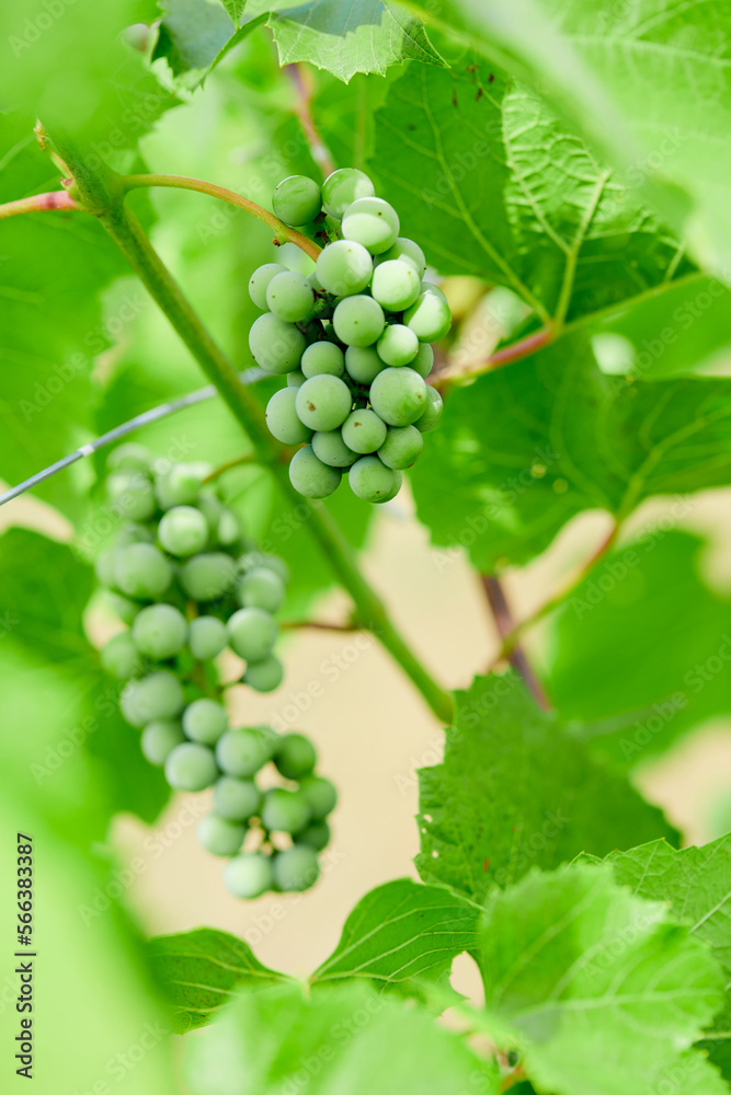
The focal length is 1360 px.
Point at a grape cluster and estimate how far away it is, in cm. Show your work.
Pixel: (179, 671)
Edge pixels: (136, 445), (277, 888)
Size in the image = sqrt((277 - 136)^2 + (888 - 445)^2) = 465 px
Physical size ≈ 10.0 cm
Distance = focal length * physical size / size in the image = 1360 * 10.0 / 465 = 29.2 cm
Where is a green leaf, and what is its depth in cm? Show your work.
Pixel: (514, 194)
Edge pixels: (385, 102), (650, 288)
Size in the image = sqrt((650 - 385)^2 + (288 - 102)^2) = 324 px
Physical size ≈ 6.8 cm
Distance = focal length * physical size / size in the image = 1360 * 6.8 / 324 = 28.5 cm
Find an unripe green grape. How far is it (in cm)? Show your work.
Pixel: (151, 699)
Edge pixels: (121, 710), (181, 687)
Size in the image = sqrt((181 - 121)^2 + (710 - 687)^2) = 64 px
Physical size ≈ 1.4 cm
Distance = focal length * physical size / size in the image = 1360 * 1.4 / 64 = 29.7 cm
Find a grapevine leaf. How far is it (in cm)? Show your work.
Pixel: (517, 795)
Edge pixels: (421, 788), (660, 813)
Size in the image = sqrt((660 - 421)^2 + (813 - 788)^2) = 240 px
Physical size ≈ 5.1 cm
Distance = focal length * physical size / size in the image = 1360 * 5.1 / 240 = 28.9 cm
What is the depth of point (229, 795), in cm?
28.4
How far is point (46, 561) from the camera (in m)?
0.328
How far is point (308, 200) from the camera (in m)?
0.229
